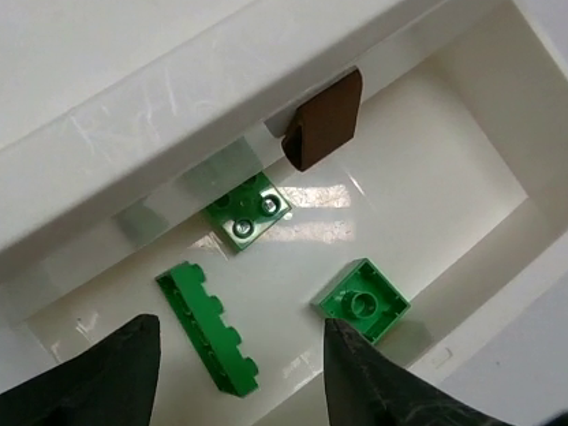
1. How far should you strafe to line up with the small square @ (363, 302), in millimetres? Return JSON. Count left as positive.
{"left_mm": -54}
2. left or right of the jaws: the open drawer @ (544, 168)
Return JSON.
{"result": "right"}
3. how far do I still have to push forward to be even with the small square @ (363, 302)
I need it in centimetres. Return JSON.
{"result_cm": 6.6}
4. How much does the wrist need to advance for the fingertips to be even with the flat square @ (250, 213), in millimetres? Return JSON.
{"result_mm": 94}
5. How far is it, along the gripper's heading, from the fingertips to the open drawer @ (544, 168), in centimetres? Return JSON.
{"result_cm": 12.6}
